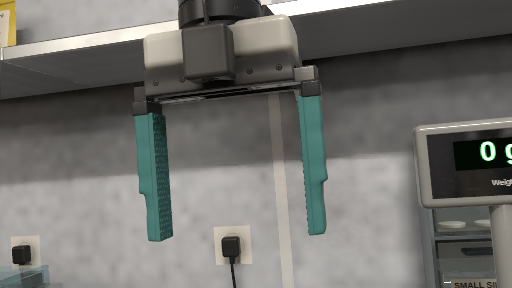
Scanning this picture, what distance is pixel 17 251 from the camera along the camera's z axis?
96.6cm

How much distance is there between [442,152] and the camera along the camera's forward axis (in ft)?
1.629

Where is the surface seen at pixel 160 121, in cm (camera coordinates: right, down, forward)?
(-7.6, -1.8, 33.8)

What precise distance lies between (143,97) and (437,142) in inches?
13.60

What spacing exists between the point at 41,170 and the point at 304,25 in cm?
70.7

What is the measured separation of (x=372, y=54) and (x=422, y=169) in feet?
1.293

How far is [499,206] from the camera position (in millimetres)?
487

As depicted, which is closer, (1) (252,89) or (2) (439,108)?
(1) (252,89)

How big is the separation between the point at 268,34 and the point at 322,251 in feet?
2.068

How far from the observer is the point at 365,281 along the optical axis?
82.2cm

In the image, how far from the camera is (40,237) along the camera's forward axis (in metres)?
0.982

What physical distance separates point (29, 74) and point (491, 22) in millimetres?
831

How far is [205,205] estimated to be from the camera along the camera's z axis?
2.949 ft

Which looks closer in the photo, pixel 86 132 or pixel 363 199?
pixel 363 199

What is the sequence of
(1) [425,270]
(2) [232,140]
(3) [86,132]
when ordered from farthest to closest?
(3) [86,132], (2) [232,140], (1) [425,270]

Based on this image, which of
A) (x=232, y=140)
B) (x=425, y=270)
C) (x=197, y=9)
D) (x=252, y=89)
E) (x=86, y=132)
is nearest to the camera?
(x=197, y=9)

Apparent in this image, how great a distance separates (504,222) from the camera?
19.06 inches

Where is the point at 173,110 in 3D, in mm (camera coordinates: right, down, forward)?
(-179, -73, 924)

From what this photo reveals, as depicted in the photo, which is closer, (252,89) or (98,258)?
(252,89)

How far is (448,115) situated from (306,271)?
15.98 inches

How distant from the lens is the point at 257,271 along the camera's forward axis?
0.869 metres

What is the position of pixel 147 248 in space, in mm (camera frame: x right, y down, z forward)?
(-235, 226, 924)

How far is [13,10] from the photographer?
3.030ft
